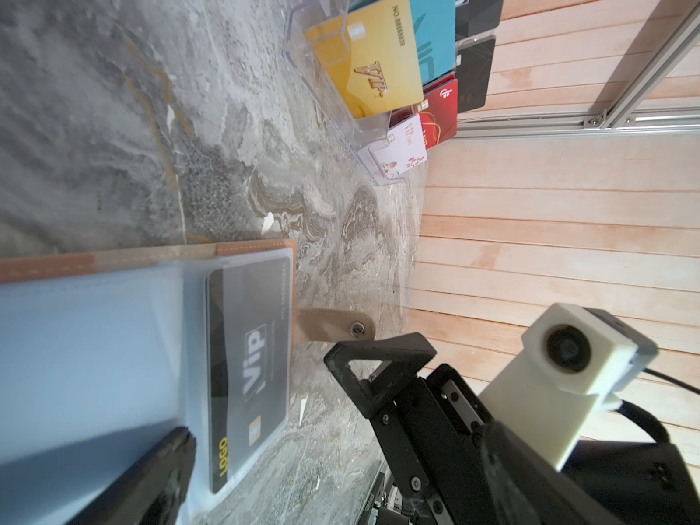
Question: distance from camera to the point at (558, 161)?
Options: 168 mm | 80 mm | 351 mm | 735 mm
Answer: 735 mm

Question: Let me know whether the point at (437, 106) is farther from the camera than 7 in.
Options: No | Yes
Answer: Yes

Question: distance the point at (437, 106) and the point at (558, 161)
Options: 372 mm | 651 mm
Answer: 651 mm

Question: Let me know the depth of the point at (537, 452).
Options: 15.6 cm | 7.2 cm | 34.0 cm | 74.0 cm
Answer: 15.6 cm

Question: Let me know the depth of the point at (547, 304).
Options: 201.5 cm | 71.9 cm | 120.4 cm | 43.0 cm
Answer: 71.9 cm

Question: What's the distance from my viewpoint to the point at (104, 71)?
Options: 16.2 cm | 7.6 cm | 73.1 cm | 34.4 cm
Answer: 7.6 cm

